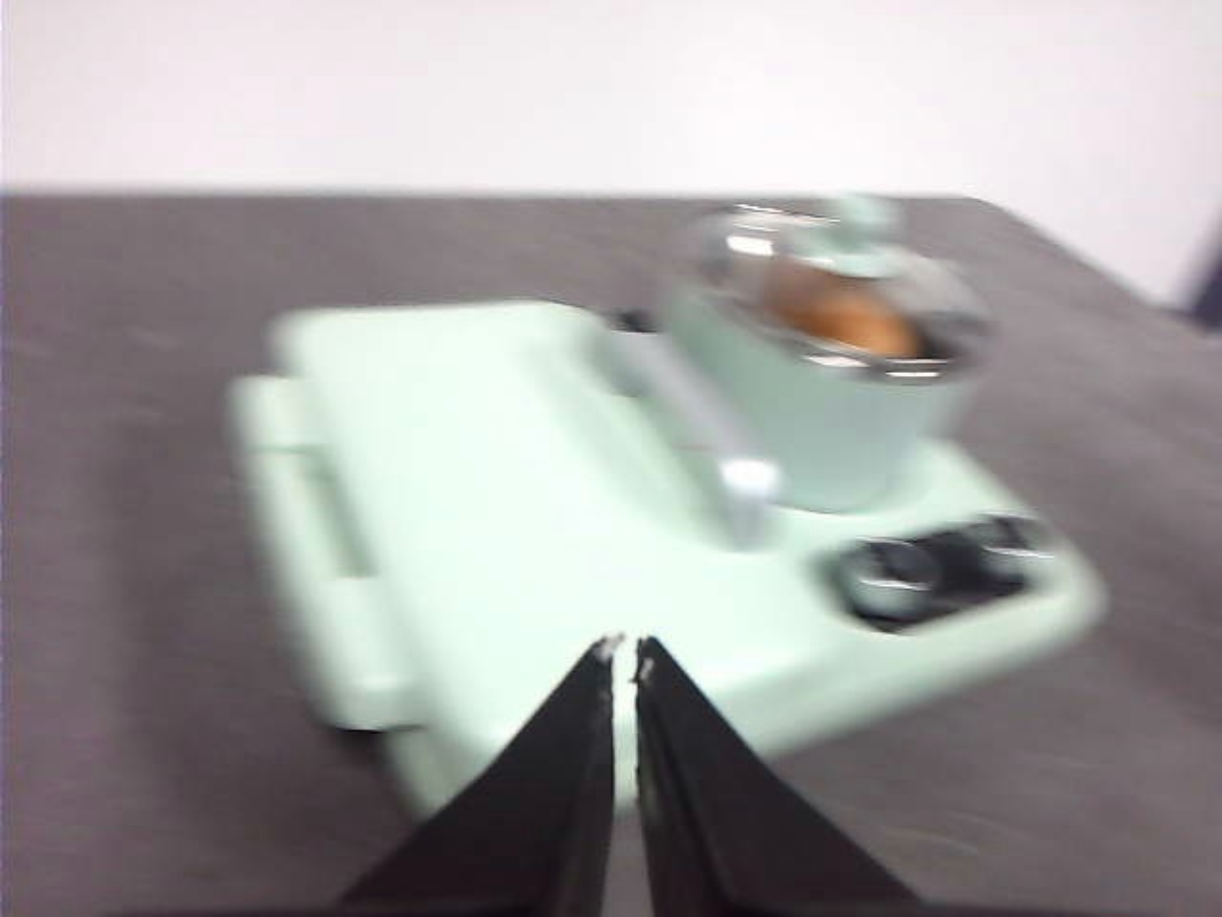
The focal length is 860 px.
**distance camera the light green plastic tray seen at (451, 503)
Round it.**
The depth is 34cm.

